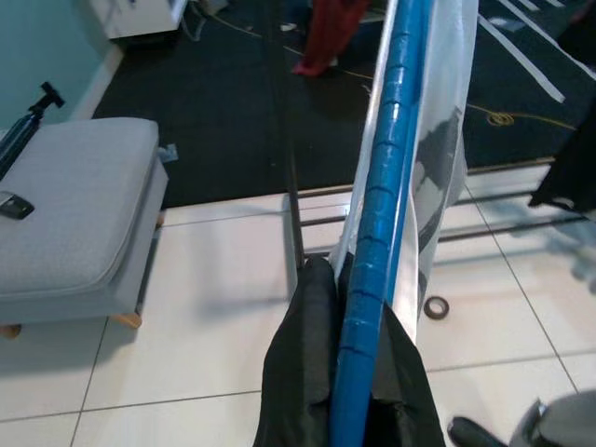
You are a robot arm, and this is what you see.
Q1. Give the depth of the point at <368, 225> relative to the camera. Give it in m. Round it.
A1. approximately 0.07 m

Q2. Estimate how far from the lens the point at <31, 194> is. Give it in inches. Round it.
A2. approximately 32 in

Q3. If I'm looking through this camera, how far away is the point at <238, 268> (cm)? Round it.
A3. approximately 105 cm

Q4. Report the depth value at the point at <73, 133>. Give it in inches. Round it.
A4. approximately 38 in

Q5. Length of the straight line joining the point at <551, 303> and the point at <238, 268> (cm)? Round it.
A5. approximately 82 cm

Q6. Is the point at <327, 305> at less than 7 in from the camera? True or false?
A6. true

